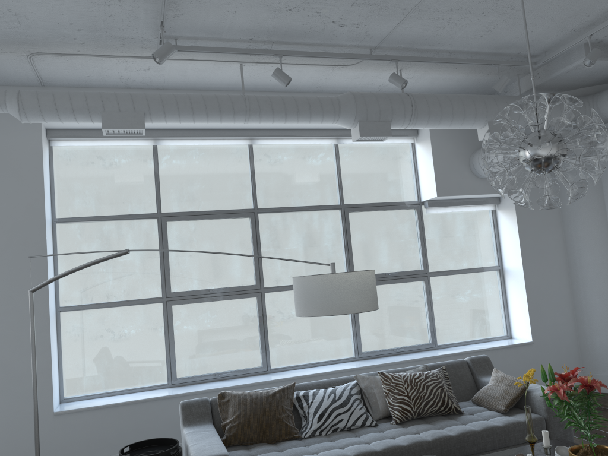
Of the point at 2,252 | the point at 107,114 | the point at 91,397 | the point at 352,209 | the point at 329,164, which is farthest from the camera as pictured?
the point at 329,164

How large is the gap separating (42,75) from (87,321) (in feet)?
44.5

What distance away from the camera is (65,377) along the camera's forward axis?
50.6ft

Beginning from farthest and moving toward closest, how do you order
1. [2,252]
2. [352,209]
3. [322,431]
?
[352,209] → [2,252] → [322,431]

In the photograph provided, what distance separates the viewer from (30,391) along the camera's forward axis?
4.08 m

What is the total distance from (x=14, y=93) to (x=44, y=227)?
3.61ft

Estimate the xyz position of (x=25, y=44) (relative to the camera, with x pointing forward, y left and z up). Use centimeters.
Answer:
(363, 192, 126)

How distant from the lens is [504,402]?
367cm

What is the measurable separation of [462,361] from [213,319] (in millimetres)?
16335

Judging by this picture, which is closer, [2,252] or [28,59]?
[28,59]

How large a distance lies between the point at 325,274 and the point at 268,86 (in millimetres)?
2780

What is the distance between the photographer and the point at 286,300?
878 inches

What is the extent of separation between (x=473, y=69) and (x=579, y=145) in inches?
99.3

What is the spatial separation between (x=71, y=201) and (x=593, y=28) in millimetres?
16309

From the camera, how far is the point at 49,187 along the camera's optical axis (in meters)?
4.55

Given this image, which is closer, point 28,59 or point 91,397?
point 28,59

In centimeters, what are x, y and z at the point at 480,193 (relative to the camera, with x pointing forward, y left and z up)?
(552, -184, 36)

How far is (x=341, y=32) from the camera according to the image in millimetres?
3873

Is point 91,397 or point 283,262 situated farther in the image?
point 283,262

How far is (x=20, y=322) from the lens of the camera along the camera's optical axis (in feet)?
13.5

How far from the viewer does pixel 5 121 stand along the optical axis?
168 inches

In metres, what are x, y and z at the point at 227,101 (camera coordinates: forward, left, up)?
(4.09, 0.60, 0.98)

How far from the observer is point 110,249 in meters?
17.2
